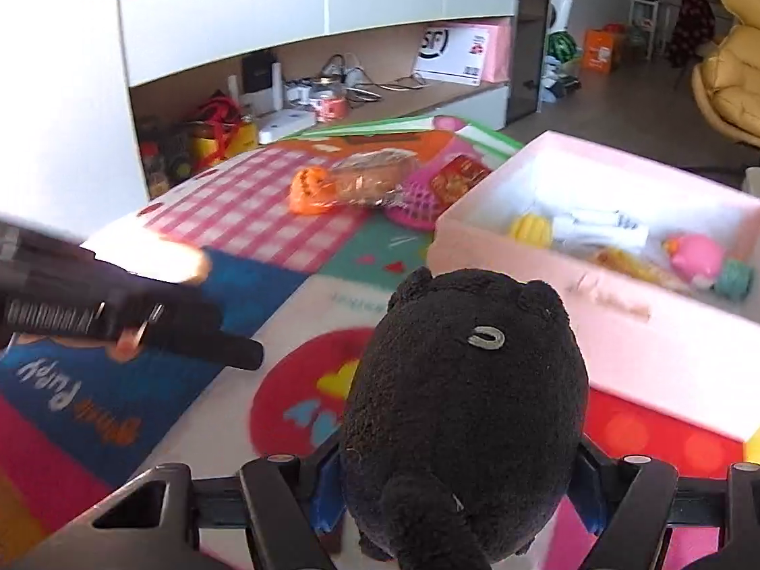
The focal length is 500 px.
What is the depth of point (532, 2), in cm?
201.4
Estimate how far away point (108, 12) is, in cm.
62.7
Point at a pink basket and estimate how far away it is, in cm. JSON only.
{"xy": [417, 202], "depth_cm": 39.1}
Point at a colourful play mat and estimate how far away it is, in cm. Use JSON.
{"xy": [114, 401], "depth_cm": 23.6}
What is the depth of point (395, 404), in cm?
9.7
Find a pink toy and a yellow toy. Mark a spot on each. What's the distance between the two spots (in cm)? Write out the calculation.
Pink toy: at (697, 259), depth ≈ 33.1 cm
Yellow toy: at (532, 229), depth ≈ 32.7 cm
Difference across the image ≈ 12.4 cm
Depth difference = 33.1 − 32.7 = 0.4 cm
Total distance = √(difference across the image² + depth difference²) = √(12.4² + 0.4²) = 12.4 cm
